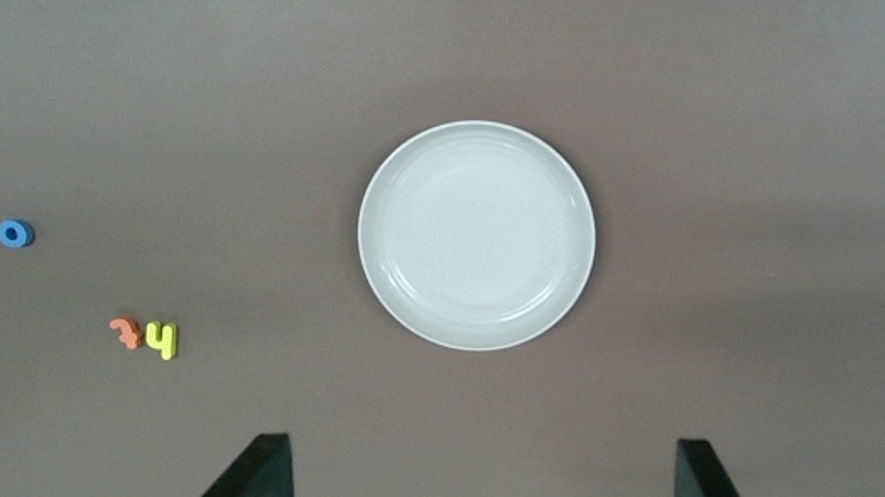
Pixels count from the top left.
The camera is separated from the beige plate by 0.57 m.
Width-wise, the beige plate comes in at 0.20 m.
